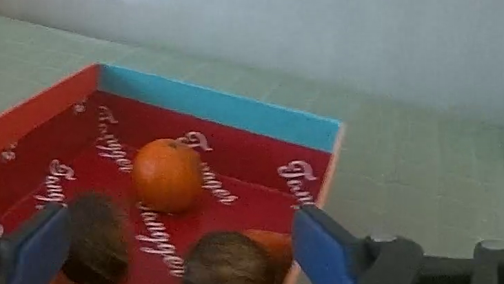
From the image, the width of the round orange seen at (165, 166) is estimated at 3.8 cm.
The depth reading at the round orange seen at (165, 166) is 27.9 cm.
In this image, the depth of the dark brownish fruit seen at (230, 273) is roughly 21.2 cm.
